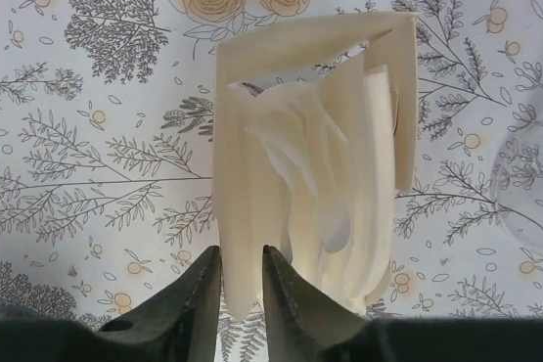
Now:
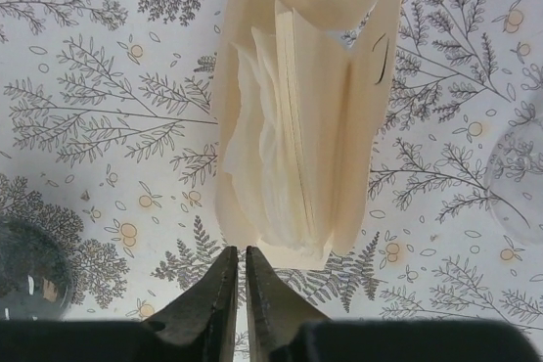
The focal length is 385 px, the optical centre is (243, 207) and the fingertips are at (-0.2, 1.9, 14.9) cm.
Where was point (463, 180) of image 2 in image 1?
[467, 197]
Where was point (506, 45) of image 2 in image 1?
[492, 47]
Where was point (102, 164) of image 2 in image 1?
[83, 238]
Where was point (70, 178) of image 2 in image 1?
[54, 256]
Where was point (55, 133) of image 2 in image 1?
[30, 213]
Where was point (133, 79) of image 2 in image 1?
[100, 146]
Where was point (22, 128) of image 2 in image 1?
out of view
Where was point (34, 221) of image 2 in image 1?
[26, 304]
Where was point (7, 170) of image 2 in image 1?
out of view
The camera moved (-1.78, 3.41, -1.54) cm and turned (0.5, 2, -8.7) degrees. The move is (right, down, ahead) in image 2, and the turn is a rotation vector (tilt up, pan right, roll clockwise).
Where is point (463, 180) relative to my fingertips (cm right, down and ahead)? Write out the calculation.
Same point in image 1: (467, 197)
Lens distortion: small
Without the rotation = (467, 197) rotated by (-0.5, -2, 8.7) degrees = (448, 233)
Disparity in y = 233 - 180 = 53 px
Pixels from centre = 233 - 207 = 26 px
Depth = (focal length × move down - pixels from centre × move ahead) / disparity = (385 × 3.41 - 26 × (-1.54)) / 53 = (1312.85 - (-40.04)) / 53 = 1352.89 / 53 = 25.5 cm
Right of the camera = (x - centre x) × depth / focal length = (463 - 243) × 25.5 / 385 = 14.6 cm
Down from the camera = (y - centre y) × depth / focal length = (180 - 207) × 25.5 / 385 = -1.8 cm
Offset = (right, down, depth) - fingertips = (14.6, -1.8, 25.5) - (-0.2, 1.9, 14.9) = (14.8, -3.7, 10.6) cm
Would closing now pinch that exact spot? no
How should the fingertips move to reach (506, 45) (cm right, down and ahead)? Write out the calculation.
Same point in image 1: (492, 47)
Lens distortion: small
Without the rotation = (492, 47) rotated by (-0.5, -2, 8.7) degrees = (493, 92)
Disparity in y = 92 - 45 = 47 px
Pixels from centre = 92 - 207 = -115 px
Depth = (focal length × move down - pixels from centre × move ahead) / disparity = (385 × 3.41 - (-115) × (-1.54)) / 47 = (1312.85 - 177.1) / 47 = 1135.75 / 47 = 24.2 cm
Right of the camera ≈ 16.7 cm
Down from the camera ≈ -10.4 cm
Offset = (right, down, depth) - fingertips = (16.7, -10.4, 24.2) - (-0.2, 1.9, 14.9) = (16.9, -12.3, 9.3) cm
Would closing now pinch that exact spot? no
